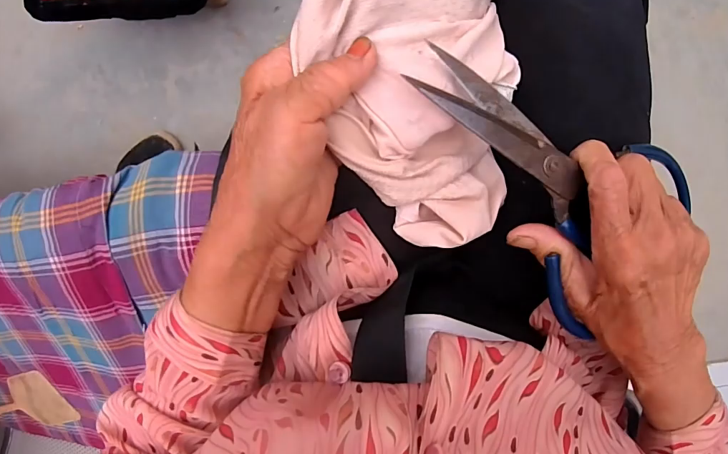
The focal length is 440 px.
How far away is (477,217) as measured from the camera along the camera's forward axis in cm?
23.5

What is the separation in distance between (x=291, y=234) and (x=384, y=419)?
3.68 inches

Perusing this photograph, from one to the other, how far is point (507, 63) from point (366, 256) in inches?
5.65

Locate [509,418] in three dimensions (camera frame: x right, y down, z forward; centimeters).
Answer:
(7.3, 9.4, 19.6)

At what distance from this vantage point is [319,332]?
0.234 m

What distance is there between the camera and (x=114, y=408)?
0.221 metres

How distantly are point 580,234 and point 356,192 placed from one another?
0.128 metres

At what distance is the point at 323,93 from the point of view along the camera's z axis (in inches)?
7.27

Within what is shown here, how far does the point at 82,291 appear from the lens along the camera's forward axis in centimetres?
40.9

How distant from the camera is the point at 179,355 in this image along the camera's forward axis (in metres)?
0.208

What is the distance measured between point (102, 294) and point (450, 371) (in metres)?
0.404

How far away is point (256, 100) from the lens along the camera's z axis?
18.4 cm

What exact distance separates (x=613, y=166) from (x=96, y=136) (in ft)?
2.673

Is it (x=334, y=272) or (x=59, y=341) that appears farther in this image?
(x=59, y=341)

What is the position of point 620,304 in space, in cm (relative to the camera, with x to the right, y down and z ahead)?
(13.3, 3.6, 19.8)

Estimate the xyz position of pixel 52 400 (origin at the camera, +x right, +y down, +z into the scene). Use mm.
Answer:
(-512, 261, 544)

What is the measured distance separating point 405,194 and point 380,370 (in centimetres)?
9.5

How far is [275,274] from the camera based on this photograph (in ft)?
0.699

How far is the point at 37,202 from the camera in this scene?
1.216 feet
